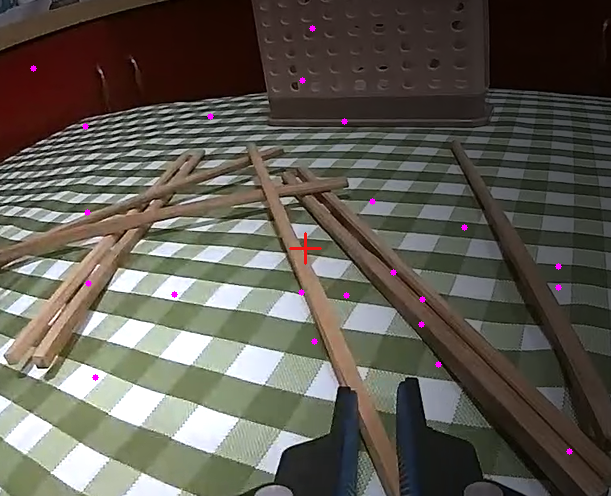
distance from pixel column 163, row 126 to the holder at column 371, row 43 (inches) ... 10.0
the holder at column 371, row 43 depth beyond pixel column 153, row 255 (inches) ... 4.0
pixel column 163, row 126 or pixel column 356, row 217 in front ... pixel column 356, row 217
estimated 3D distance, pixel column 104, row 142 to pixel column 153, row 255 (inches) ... 12.4
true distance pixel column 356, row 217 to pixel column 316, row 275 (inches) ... 1.6
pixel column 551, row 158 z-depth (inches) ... 10.5
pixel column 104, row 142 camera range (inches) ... 19.2
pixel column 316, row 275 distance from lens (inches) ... 7.6
